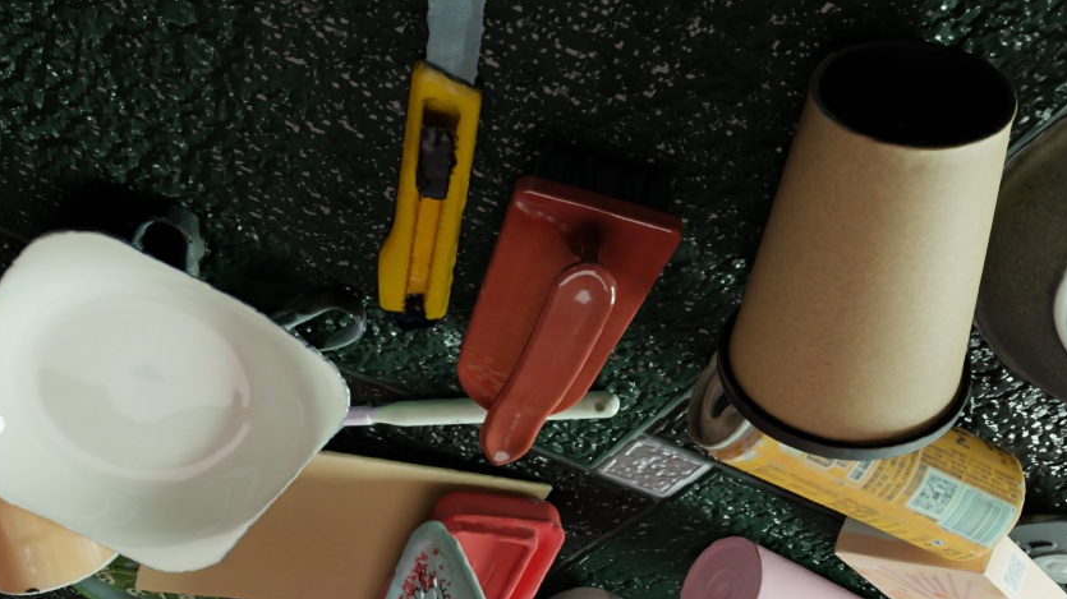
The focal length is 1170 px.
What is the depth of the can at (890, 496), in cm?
52.3
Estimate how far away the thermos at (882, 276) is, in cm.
41.2
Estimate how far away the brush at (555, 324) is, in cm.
47.8
